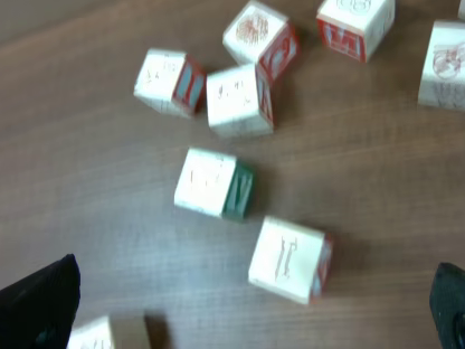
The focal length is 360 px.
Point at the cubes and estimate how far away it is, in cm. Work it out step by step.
Pixel: (287, 260)
Endpoints: (280, 295), (301, 226)
Apparent size = √((301 - 280)² + (295 - 226)²) = 72 px
Physical size ≈ 3.2 cm
Distance from the camera = focal length × physical size / apparent size = 360 × 3.2 / 72 = 16.0 cm
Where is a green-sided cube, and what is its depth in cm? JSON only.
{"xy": [212, 184], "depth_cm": 19.0}
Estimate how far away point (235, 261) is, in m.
0.205
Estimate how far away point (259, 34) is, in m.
0.209
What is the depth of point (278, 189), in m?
0.209
